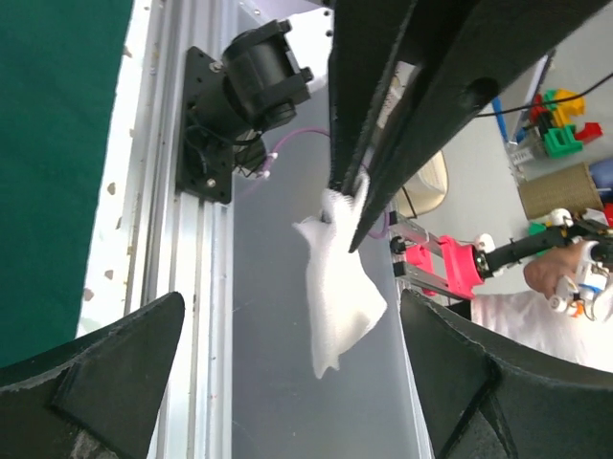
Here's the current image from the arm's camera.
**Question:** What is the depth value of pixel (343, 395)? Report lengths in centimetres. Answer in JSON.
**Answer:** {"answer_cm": 50.9}

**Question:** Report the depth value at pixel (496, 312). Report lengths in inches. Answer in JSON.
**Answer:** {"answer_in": 37.2}

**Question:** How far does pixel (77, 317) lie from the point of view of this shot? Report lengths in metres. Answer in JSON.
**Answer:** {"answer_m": 0.276}

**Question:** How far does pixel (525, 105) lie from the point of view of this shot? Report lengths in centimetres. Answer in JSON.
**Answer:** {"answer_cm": 55.9}

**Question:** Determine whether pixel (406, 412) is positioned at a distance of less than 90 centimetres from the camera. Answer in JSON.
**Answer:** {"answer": true}

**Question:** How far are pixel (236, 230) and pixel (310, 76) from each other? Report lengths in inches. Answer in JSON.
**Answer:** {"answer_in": 7.6}

